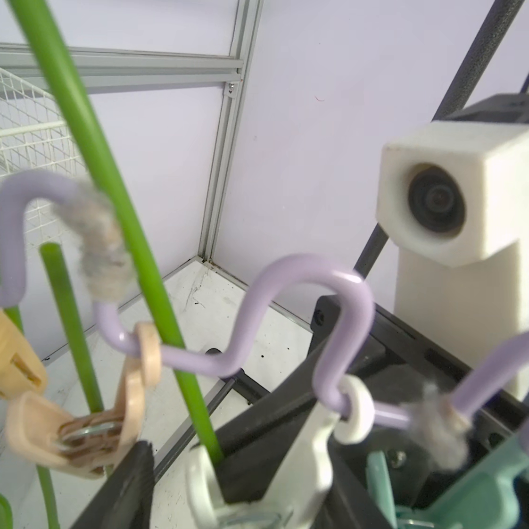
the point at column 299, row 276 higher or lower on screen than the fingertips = Higher.
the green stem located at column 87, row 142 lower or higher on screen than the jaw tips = Higher.
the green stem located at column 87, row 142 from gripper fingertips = 0.087m.
